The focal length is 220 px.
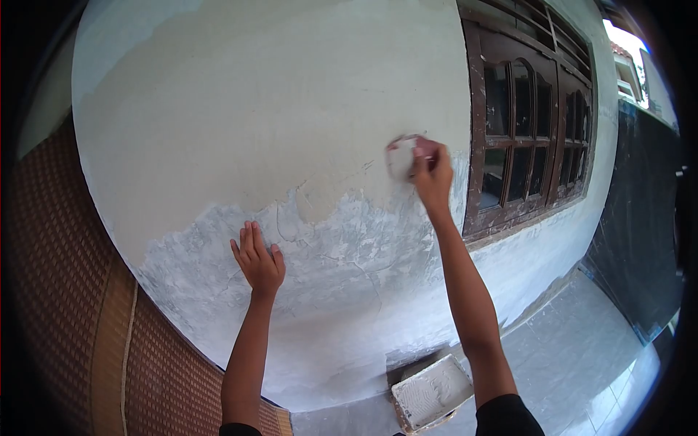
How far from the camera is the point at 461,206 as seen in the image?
50.5 cm

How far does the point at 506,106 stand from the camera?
1.438 ft

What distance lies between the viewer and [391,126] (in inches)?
14.80

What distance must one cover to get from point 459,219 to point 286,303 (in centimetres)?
49.4

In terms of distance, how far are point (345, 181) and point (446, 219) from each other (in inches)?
7.61

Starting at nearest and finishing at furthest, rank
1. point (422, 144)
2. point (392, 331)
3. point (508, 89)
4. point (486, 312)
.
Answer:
point (486, 312) → point (422, 144) → point (508, 89) → point (392, 331)

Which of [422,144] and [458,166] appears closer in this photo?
[422,144]

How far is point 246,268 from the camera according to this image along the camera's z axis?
429 mm

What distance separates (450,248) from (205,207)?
454 mm

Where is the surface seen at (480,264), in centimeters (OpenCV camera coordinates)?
(44.3, 13.9, 64.6)

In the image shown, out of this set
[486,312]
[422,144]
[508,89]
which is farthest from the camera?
[508,89]

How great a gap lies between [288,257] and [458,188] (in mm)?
417

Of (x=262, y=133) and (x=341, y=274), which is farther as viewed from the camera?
(x=341, y=274)

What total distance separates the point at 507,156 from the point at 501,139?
6.9cm

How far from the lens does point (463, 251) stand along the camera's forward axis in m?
0.339

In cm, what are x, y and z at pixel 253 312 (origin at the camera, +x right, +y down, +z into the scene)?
(-19.7, 18.4, 40.8)

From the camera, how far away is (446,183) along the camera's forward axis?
357 millimetres

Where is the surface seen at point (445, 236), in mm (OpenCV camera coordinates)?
(160, 21, 343)

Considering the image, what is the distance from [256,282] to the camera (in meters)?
0.433

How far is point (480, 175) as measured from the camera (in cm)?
51.4

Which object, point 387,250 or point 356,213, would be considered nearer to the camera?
point 356,213

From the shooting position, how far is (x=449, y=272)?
13.73 inches

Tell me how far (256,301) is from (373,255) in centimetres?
28.3
